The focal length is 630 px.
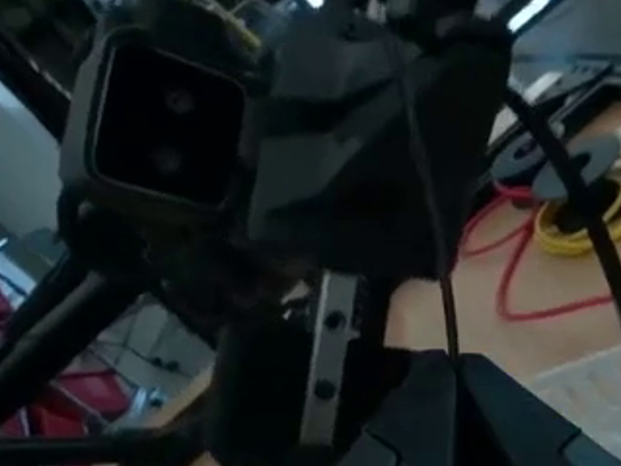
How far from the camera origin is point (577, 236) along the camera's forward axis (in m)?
0.394

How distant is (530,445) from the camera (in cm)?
6.7

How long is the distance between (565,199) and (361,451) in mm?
383

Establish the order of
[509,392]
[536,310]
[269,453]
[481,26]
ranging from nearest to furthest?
[509,392] → [481,26] → [269,453] → [536,310]

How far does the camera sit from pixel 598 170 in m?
0.397

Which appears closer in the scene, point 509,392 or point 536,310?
point 509,392

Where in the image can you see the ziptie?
[423, 153]

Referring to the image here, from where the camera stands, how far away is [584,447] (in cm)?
6.5

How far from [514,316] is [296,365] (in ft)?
0.822

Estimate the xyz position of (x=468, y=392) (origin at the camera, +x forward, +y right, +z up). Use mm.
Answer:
(83, 22, -22)

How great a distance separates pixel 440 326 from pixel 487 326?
0.047 metres

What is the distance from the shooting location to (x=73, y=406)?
2.592 m

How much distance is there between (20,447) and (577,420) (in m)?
0.495

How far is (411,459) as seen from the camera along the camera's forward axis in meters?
0.066

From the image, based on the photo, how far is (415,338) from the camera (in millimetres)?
464

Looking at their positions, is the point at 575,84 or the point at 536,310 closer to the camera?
the point at 536,310

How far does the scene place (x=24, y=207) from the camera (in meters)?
3.980

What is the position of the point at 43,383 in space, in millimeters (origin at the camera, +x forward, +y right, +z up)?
(942, -378, -217)
